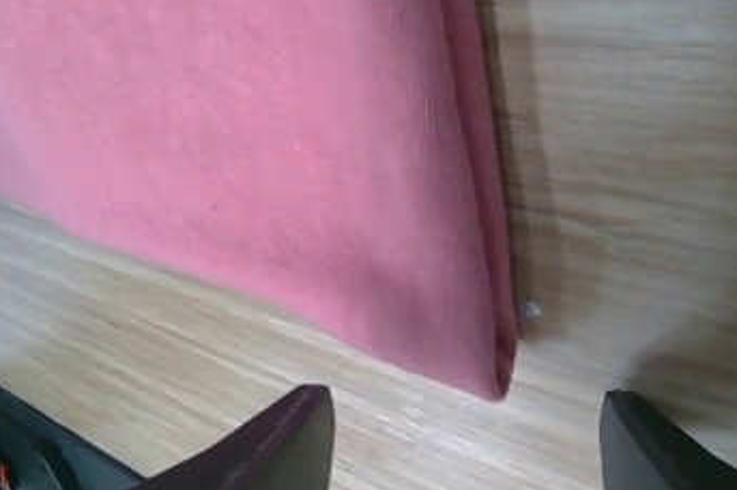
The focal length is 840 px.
Is the target, the cloth at (177,16), left or right of where the fingers are?
=> left
How far must you still advance to be level with the cloth at (177,16)? In inches, please.
=> 2.3
